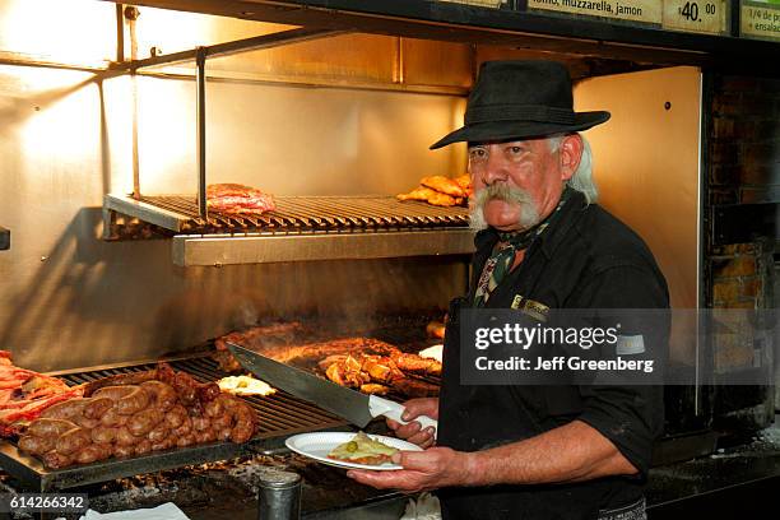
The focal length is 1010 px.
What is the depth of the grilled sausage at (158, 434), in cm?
361.1
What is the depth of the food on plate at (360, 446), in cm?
317.0
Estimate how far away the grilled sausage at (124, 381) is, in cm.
409.0
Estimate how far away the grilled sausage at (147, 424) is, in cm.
360.9
